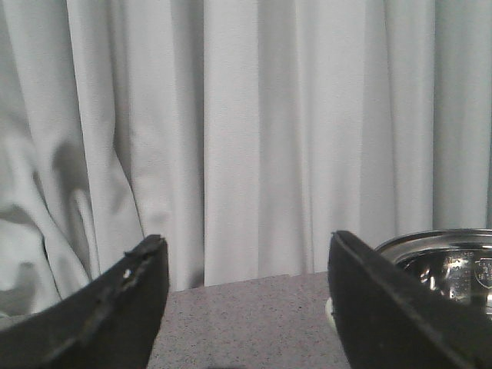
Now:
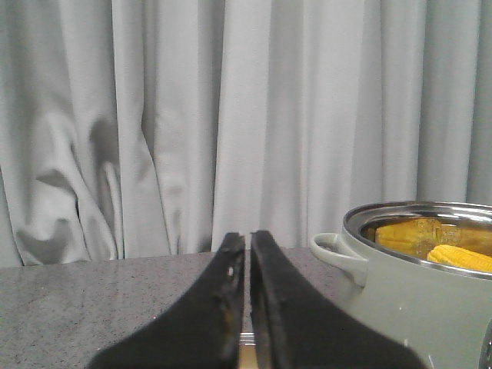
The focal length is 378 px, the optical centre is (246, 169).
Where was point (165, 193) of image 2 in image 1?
[147, 222]
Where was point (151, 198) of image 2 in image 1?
[131, 230]
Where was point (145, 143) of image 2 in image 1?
[120, 166]
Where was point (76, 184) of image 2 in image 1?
[40, 220]
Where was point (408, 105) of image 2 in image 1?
[420, 105]
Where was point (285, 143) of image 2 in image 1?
[283, 156]
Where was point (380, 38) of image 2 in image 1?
[386, 30]
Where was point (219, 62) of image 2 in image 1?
[201, 68]
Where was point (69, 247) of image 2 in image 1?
[38, 295]
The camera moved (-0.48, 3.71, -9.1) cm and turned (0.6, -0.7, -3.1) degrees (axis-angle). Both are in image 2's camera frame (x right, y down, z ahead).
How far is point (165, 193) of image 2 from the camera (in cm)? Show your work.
Same point in image 1: (147, 222)
Lens distortion: small
Corrected for the turn = (147, 222) rotated by (-0.6, 0.7, 3.1) degrees = (149, 221)
Disparity in y = 221 - 193 = 28 px
Pixels from centre = 221 - 169 = 52 px
Depth = (focal length * move down - pixels from centre * move ahead) / disparity = (378 * 3.71 - 52 * (-9.1)) / 28 = (1402.38 - (-473.2)) / 28 = 1875.58 / 28 = 67.0 cm
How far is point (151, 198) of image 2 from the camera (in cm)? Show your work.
Same point in image 1: (131, 230)
Lens distortion: small
Corrected for the turn = (131, 230) rotated by (-0.6, 0.7, 3.1) degrees = (133, 228)
Disparity in y = 228 - 198 = 30 px
Pixels from centre = 228 - 169 = 59 px
Depth = (focal length * move down - pixels from centre * move ahead) / disparity = (378 * 3.71 - 59 * (-9.1)) / 30 = (1402.38 - (-536.9)) / 30 = 1939.28 / 30 = 64.6 cm
